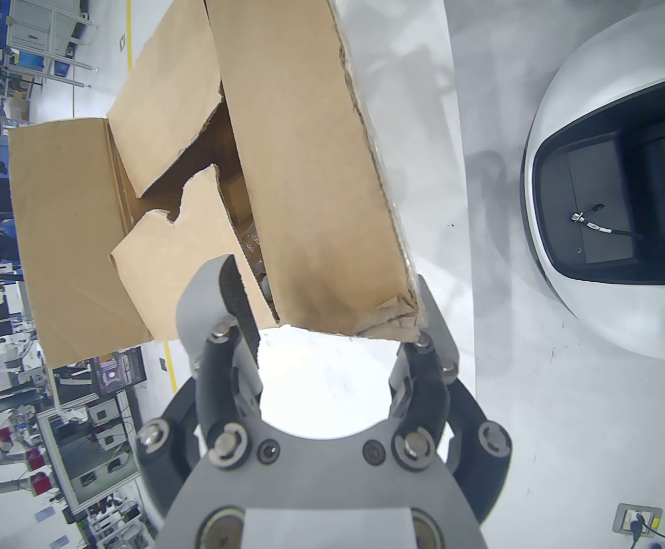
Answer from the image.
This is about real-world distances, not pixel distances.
### The point at x=79, y=142 and the point at x=417, y=512: distance?
18.6 in.

### Depth to the point at x=464, y=352, please.
10.2 in.

### Between the point at x=240, y=432 and the point at x=54, y=249, which is nearer the lens?
The point at x=240, y=432.

